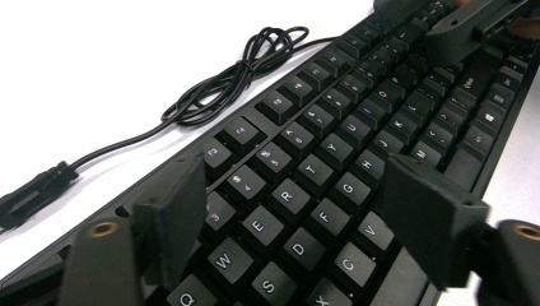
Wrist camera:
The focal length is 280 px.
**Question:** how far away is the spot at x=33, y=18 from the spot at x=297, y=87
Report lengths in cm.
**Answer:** 21

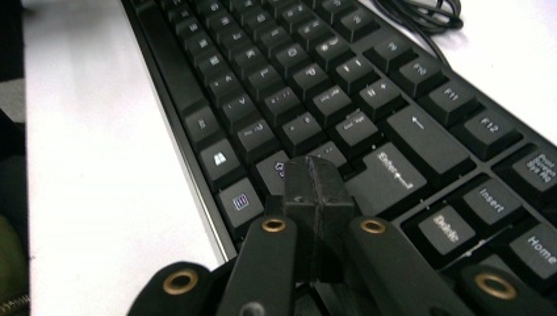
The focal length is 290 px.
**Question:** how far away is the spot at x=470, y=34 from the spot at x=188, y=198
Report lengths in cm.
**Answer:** 18

